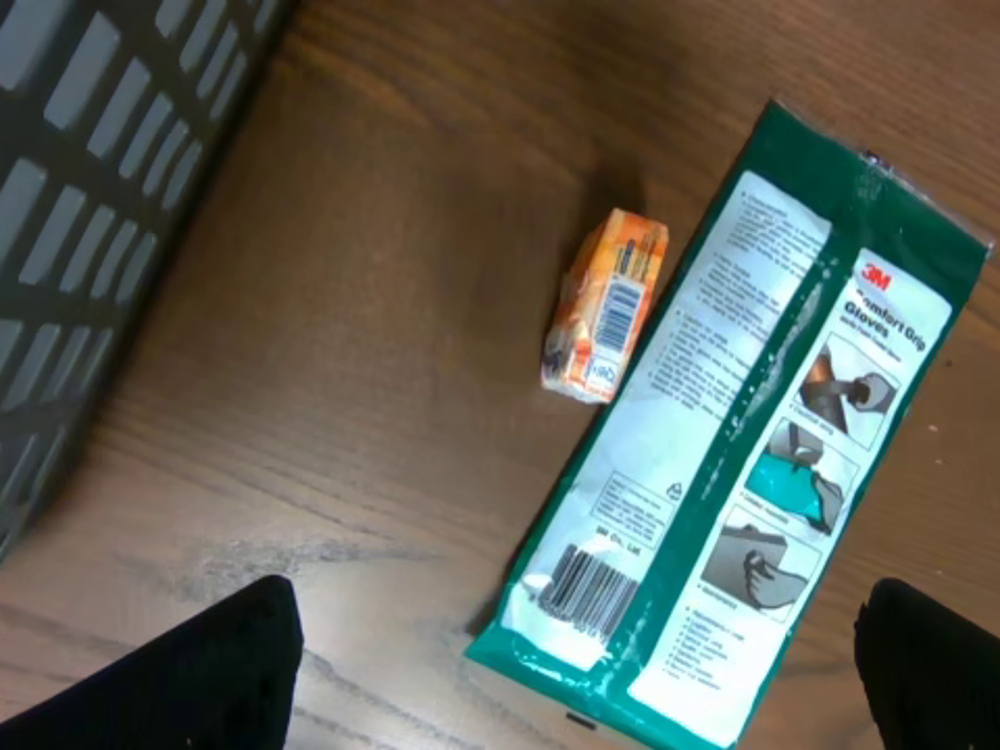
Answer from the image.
lateral correction for the package @ 678,551 (mm; count right as positive) = +49
